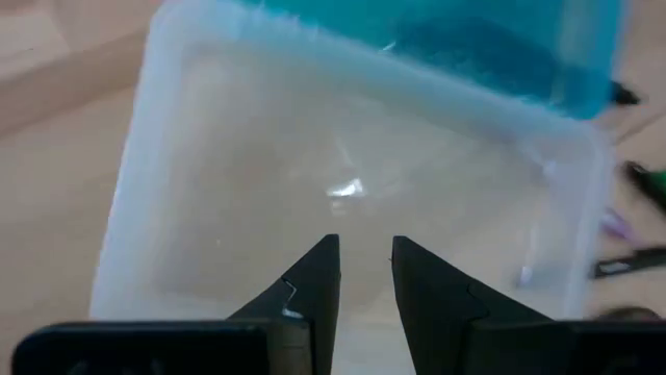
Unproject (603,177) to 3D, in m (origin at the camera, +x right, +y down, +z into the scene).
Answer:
(0.190, -0.010, 0.237)

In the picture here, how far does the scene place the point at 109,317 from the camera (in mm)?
156

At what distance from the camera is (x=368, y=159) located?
0.19 meters

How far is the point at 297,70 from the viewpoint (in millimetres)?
184

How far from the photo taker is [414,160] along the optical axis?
0.20 metres

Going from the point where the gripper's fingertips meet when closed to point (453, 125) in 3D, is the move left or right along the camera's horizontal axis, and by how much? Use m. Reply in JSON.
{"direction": "right", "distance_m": 0.062}

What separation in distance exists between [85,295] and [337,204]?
12.7 cm

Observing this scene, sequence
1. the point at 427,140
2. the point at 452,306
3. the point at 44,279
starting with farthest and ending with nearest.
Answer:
the point at 427,140 → the point at 44,279 → the point at 452,306

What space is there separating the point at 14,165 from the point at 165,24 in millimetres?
94

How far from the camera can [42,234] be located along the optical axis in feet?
0.49

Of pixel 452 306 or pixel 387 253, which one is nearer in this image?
pixel 452 306

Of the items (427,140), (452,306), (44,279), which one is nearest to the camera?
(452,306)

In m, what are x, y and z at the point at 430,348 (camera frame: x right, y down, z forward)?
(0.021, 0.035, 0.075)

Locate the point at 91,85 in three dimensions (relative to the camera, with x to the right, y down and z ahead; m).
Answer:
(-0.116, -0.050, 0.157)

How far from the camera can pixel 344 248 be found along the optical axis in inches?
7.31

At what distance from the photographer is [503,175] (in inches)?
8.44

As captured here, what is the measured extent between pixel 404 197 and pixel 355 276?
5.3 cm

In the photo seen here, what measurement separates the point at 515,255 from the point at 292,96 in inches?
6.69

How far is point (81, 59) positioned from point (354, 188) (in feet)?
0.48

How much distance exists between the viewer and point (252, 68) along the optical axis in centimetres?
17.7

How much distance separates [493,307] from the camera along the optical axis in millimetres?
62

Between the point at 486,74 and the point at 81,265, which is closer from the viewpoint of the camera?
the point at 81,265

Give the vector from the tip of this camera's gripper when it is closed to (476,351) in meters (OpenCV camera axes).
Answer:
(0.013, 0.008, -0.054)

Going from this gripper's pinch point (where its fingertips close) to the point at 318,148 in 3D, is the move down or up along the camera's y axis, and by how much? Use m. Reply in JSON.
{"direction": "up", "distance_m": 0.043}

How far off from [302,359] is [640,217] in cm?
30.3

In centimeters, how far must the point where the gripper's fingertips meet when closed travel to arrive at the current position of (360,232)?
7.9

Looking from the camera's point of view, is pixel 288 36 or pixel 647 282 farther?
pixel 647 282
